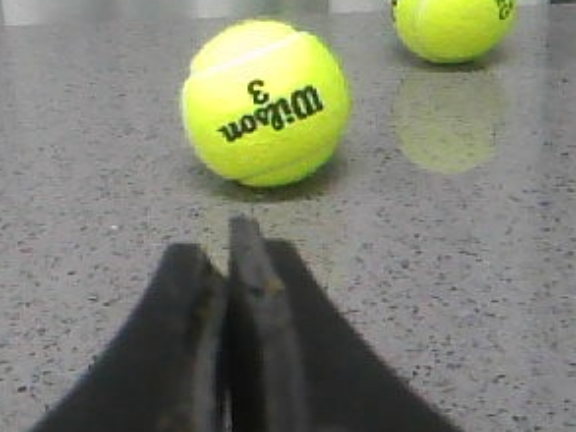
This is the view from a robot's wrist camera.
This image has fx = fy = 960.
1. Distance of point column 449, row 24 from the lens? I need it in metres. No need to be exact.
about 0.51m
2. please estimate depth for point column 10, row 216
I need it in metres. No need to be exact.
about 0.38m
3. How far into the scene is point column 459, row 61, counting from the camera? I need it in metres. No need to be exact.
about 0.54m
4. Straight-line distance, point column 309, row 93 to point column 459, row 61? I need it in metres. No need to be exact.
about 0.20m
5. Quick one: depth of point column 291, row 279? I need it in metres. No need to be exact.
about 0.11m
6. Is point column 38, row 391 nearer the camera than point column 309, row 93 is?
yes
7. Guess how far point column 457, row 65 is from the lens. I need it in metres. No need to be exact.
about 0.54m
